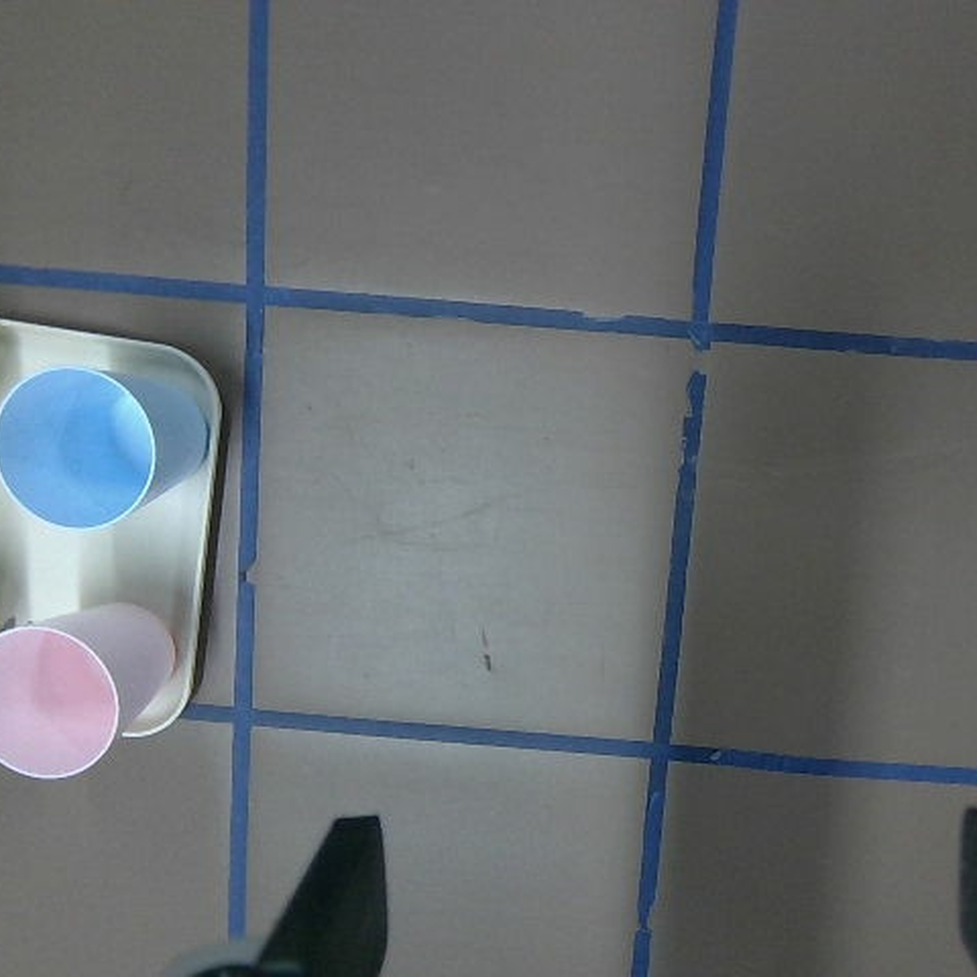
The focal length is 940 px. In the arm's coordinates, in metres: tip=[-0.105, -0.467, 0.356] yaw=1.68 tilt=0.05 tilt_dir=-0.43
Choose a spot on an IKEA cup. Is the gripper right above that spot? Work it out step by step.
IKEA cup: pixel (92, 442)
Going straight down, the gripper lands at: (634, 497)
Offset right in the picture ≈ -0.286 m
Offset up in the picture ≈ 0.033 m
Picture right, in the arm's axes = (cos(yaw), sin(yaw)) = (cos(1.68), sin(1.68)) = (-0.109, 0.994)
Picture up, in the arm's axes = (-sin(yaw), cos(yaw)) = (-0.994, -0.109)
Move = offset right × picture right + offset up × picture up = -0.286 × (-0.109, 0.994) + 0.033 × (-0.994, -0.109) = (-0.002, -0.288) m
New position = tip + move = (-0.105, -0.467) + (-0.002, -0.288) = (-0.107, -0.755) m
Length of the move = √((-0.002)² + (-0.288)²) = 0.288 m
Lined up (within 0.02 m)? 0.288 ≥ 0.02, so no
